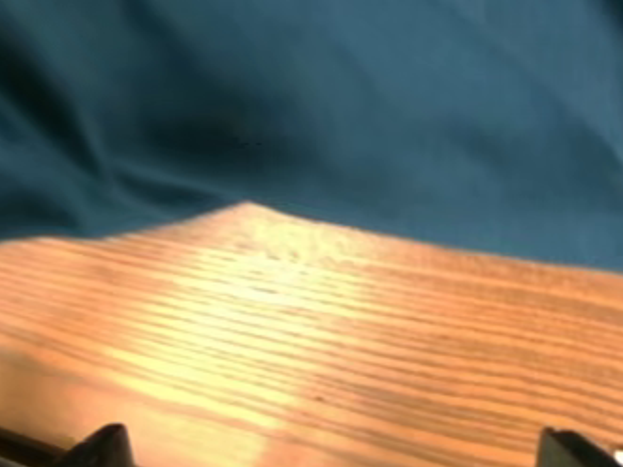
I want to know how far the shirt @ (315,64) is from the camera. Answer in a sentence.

The camera is 252 mm from the shirt @ (315,64).

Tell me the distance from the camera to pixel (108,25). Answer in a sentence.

Pixel (108,25) sits about 281 mm away.

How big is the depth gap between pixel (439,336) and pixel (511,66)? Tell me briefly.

Roughly 76 mm.

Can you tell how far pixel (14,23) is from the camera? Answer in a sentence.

The depth is 304 mm.

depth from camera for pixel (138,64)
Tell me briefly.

280 mm, roughly.

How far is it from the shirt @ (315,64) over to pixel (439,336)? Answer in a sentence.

They're about 144 mm apart.

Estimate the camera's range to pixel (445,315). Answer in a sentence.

It's about 293 mm away.

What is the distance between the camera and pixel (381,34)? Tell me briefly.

Looks like 238 mm.

